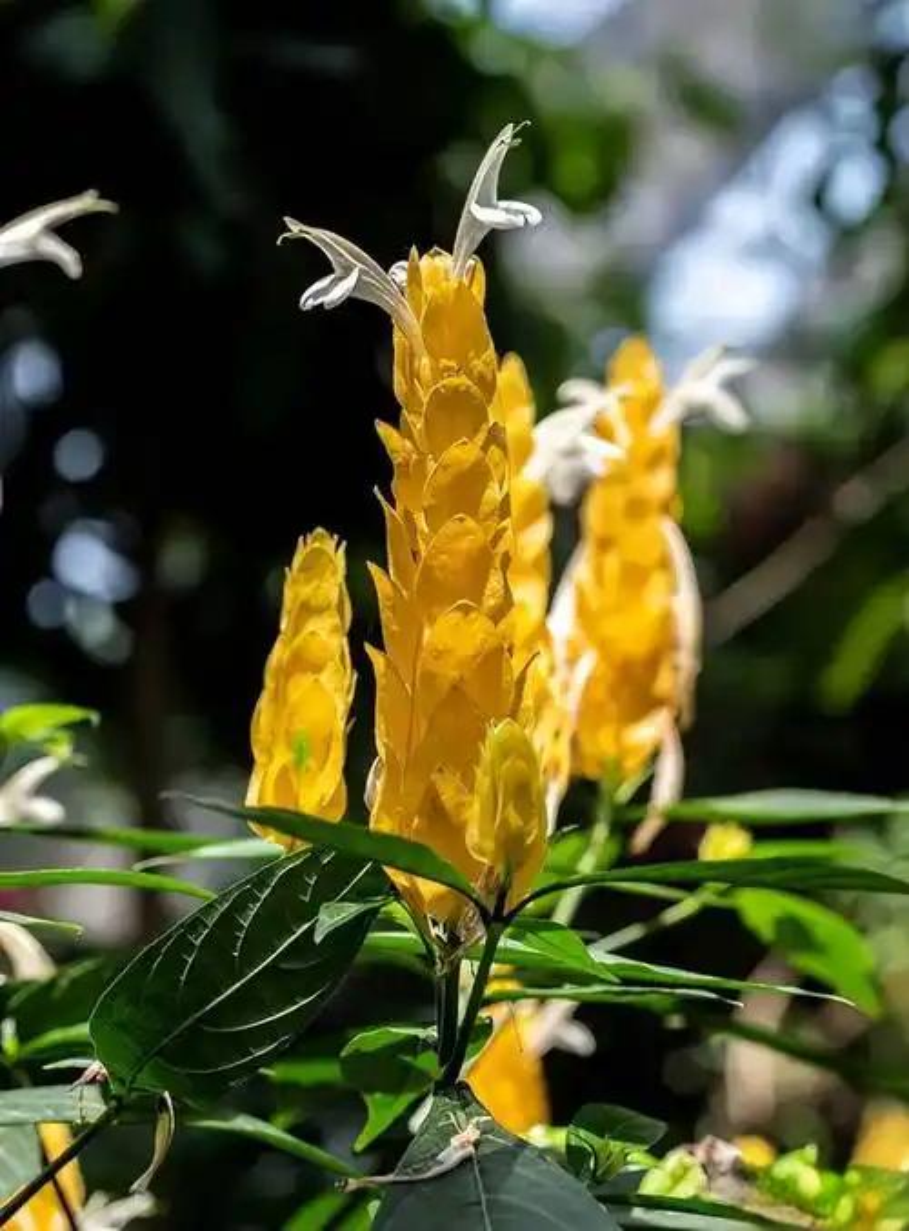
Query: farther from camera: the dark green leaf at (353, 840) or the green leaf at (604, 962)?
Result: the green leaf
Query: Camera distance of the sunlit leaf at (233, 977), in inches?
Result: 14.7 inches
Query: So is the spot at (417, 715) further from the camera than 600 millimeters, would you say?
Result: no
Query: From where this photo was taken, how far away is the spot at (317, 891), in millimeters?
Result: 371 millimeters
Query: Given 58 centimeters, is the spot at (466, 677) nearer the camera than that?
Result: yes
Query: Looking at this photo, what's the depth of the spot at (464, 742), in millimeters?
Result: 382 millimeters
